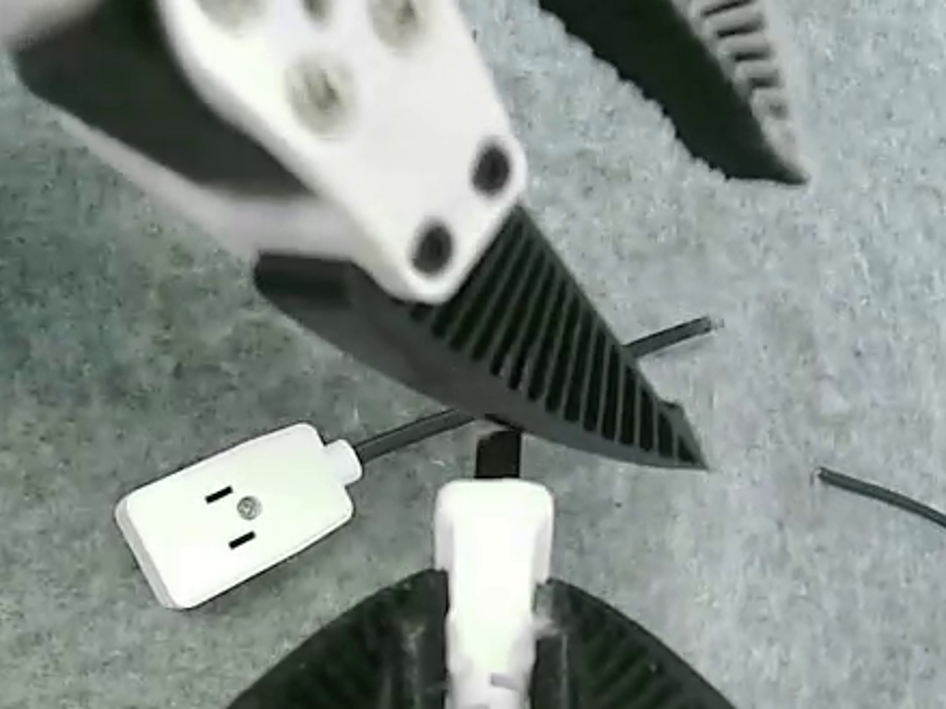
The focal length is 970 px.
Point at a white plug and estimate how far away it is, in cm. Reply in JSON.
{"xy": [240, 511], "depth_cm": 22.9}
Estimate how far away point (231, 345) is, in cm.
25.2
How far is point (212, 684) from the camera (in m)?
0.241
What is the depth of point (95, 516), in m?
0.233
